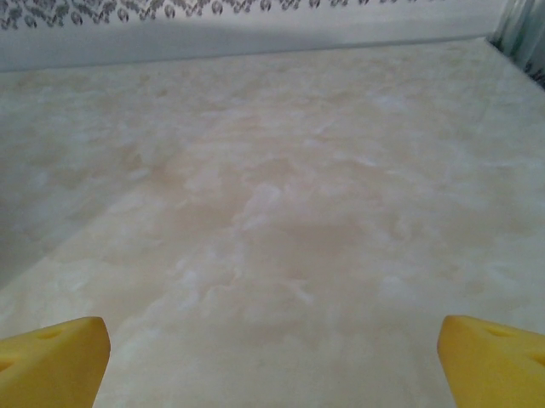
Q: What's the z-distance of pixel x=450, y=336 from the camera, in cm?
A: 9.0 cm.
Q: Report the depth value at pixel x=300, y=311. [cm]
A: 17.4 cm.
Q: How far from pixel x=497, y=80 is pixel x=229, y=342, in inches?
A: 13.8 in.
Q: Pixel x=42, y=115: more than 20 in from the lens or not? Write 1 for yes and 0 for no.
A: 0
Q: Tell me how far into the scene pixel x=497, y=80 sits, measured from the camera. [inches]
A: 12.9 in.
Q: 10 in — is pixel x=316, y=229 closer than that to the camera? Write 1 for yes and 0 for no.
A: 1
